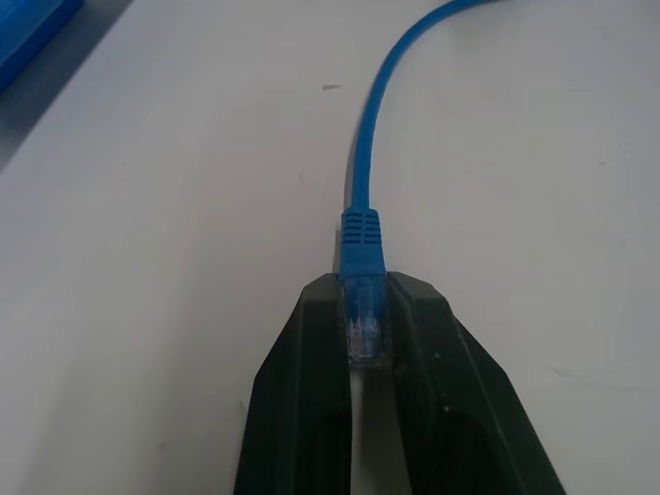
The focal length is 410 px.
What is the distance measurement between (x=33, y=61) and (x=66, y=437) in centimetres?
15.6

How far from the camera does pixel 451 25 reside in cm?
16.5

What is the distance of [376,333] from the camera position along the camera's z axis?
0.09 meters

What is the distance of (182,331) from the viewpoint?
0.324 feet

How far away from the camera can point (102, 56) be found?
16.4 cm

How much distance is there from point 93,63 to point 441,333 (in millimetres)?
172

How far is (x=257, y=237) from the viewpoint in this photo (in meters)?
0.11

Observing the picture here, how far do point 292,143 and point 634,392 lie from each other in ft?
0.37

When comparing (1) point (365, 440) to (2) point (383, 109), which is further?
(2) point (383, 109)

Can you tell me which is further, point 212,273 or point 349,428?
point 212,273

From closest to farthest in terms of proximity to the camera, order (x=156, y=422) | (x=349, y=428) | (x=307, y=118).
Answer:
(x=349, y=428) → (x=156, y=422) → (x=307, y=118)

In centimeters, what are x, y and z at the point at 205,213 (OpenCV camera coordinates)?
(-3.6, -1.0, 11.7)

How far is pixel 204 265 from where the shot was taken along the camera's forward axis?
0.11 meters

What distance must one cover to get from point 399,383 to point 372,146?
0.08m

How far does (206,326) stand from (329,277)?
3.4 cm

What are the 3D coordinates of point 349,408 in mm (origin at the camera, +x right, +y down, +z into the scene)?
(3, 24, 61)

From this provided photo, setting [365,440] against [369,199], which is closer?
[365,440]

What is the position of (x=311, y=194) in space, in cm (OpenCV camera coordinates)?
(-0.5, -1.6, 11.9)

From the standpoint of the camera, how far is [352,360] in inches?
3.36

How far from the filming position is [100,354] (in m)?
0.10

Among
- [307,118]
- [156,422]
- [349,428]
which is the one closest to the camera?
[349,428]

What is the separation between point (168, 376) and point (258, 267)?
0.111ft

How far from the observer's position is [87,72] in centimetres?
15.9
